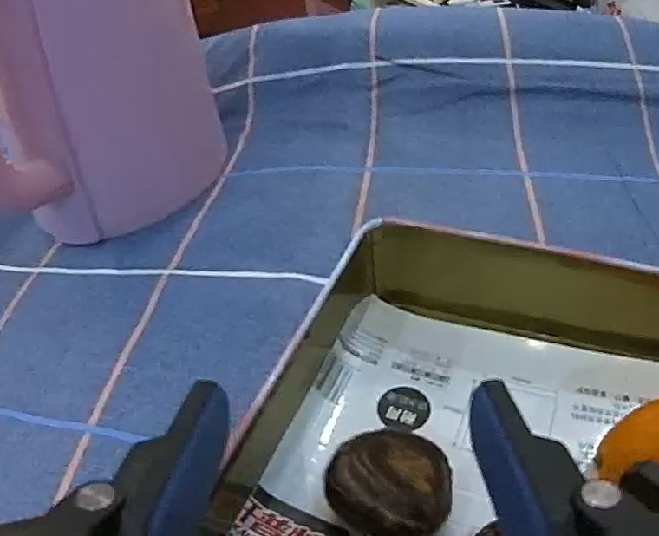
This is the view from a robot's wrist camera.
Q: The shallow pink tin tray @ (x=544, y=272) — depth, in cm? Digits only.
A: 17.9
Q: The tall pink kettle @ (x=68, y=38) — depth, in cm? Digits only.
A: 21.6
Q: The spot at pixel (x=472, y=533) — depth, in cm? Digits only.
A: 14.6
